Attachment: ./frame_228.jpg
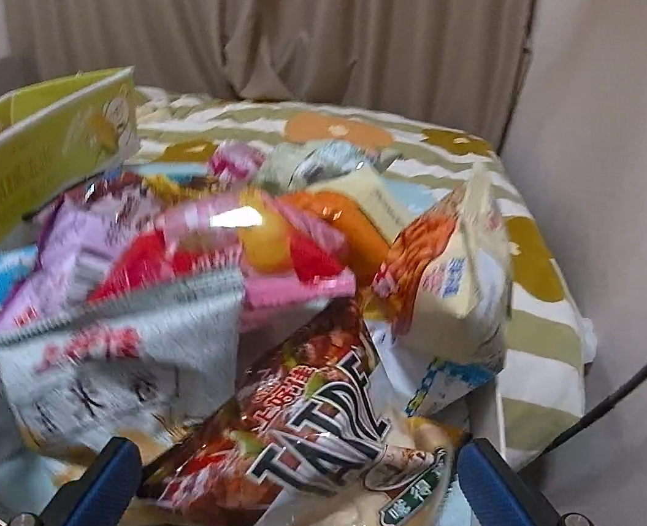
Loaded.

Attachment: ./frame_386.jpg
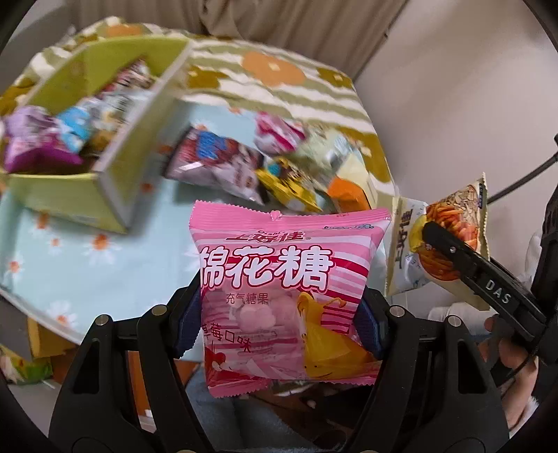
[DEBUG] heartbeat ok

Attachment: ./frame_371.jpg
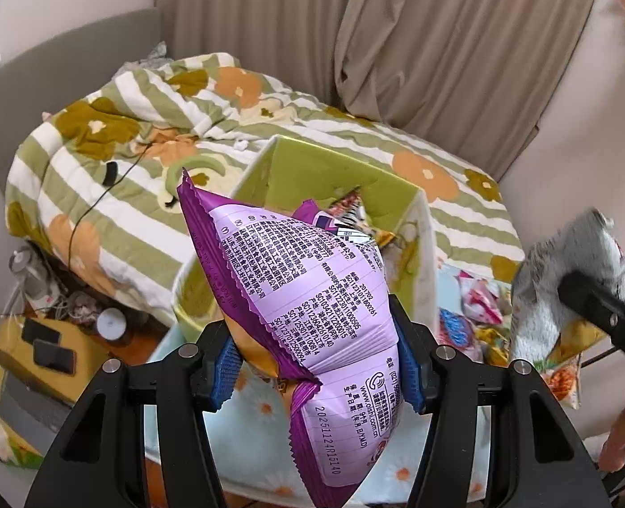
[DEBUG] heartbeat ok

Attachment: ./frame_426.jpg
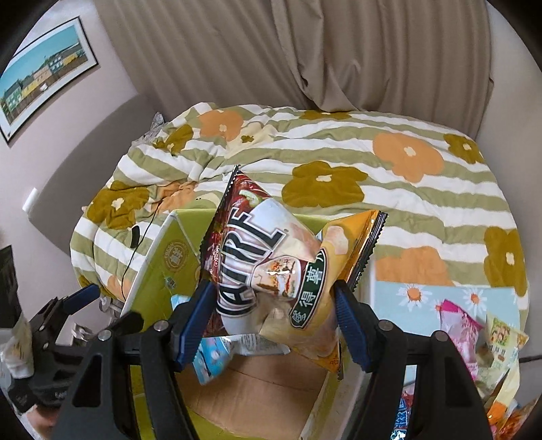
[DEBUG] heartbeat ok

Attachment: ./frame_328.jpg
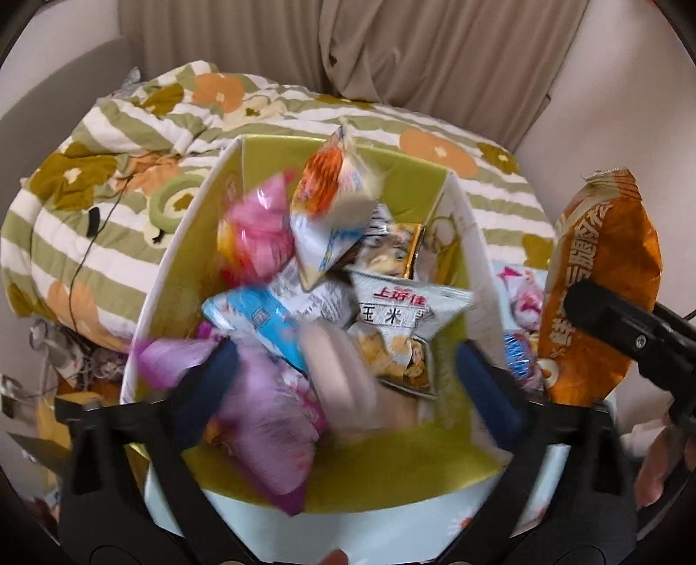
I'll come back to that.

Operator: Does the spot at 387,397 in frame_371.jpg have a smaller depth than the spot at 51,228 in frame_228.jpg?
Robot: yes
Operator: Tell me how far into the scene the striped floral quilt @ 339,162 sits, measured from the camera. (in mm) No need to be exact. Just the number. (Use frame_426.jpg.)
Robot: 673
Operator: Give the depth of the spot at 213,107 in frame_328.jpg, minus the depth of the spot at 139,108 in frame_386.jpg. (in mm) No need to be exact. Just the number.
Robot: 586
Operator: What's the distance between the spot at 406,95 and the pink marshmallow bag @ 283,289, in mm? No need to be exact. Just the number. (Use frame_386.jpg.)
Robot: 1125
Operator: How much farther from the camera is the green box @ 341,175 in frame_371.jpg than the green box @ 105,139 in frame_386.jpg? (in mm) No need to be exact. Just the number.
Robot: 220
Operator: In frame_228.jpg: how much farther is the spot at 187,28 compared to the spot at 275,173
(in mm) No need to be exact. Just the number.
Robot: 922
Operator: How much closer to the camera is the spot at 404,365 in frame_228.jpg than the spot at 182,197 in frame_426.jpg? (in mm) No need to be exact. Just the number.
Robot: 596
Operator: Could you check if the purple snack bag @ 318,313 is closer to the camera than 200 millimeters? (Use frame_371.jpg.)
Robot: yes
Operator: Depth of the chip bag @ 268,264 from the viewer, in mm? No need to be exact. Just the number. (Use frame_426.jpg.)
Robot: 98
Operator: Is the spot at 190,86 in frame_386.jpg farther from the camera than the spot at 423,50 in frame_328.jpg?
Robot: no
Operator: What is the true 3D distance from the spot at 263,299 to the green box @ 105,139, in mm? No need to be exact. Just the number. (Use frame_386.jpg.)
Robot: 282
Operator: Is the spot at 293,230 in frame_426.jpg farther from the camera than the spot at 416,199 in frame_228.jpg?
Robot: no
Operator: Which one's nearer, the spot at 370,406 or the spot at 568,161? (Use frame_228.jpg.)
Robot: spot at 370,406
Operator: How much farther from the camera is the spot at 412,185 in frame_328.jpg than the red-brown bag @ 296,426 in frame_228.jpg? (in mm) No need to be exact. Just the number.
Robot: 200
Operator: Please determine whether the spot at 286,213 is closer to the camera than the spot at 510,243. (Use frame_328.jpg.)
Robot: yes
